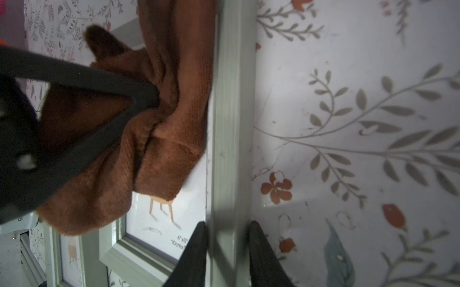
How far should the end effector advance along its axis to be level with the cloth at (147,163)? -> It's 1.7 cm.
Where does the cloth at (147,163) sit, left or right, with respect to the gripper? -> Left, I think.
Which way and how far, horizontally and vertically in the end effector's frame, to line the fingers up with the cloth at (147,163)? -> Move the gripper 4.8 cm left and 3.3 cm up.
